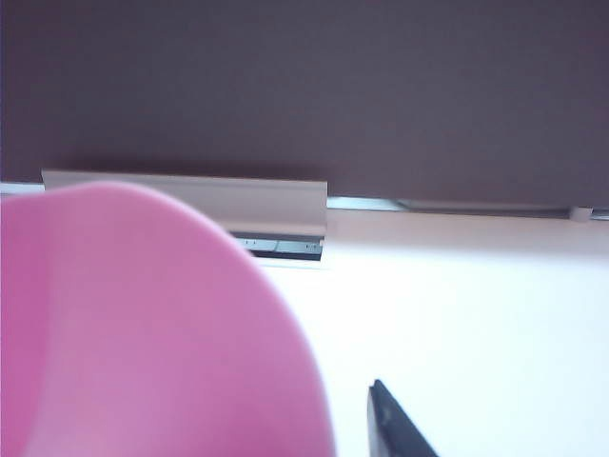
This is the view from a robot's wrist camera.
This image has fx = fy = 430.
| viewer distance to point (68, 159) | 56.4 cm |
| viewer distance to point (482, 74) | 47.9 cm |
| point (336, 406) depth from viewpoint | 29.4 cm |
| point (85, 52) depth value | 49.4 cm |
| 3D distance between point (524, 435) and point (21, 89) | 61.6 cm |
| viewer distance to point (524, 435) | 27.3 cm |
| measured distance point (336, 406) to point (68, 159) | 47.5 cm |
